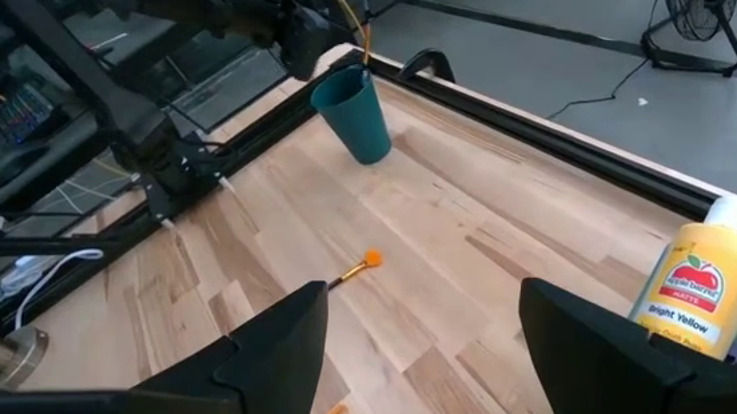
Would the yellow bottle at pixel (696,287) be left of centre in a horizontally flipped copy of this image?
Yes.
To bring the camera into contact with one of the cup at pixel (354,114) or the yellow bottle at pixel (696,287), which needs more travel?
The cup.
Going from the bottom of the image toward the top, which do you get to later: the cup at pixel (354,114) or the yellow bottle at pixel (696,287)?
The cup.
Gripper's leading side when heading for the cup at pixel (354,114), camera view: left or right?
Left.
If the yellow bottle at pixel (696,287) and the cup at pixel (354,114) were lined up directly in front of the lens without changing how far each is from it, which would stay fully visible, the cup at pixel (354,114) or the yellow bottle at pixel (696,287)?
The yellow bottle.
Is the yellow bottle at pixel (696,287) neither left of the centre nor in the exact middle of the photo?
Yes.
